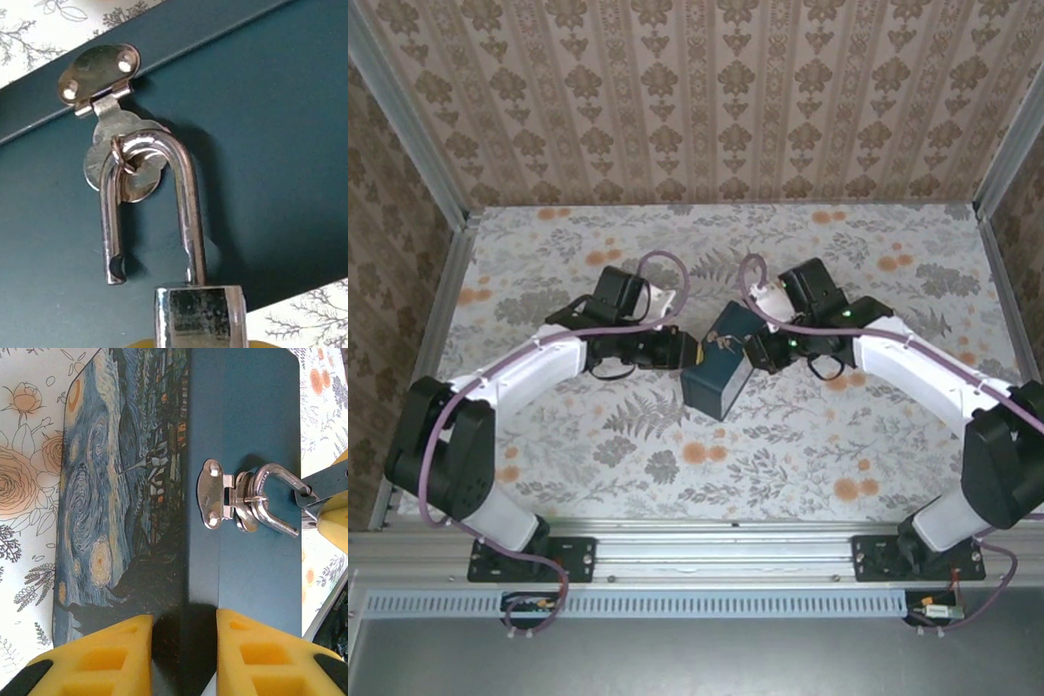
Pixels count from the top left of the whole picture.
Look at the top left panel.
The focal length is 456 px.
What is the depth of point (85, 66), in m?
0.111
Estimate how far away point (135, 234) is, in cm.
10.5
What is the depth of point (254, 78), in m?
0.102
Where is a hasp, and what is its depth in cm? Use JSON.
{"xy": [102, 76], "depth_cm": 10.9}
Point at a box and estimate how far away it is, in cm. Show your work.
Location: (323, 111)
Edge pixels: (146, 13), (253, 309)
Apparent span = √((253 − 146)² + (309 − 13)²) = 315 px
Physical span ≈ 7.3 cm
Depth = focal length × physical span / apparent span = 456 × 7.3 / 315 = 10.6 cm
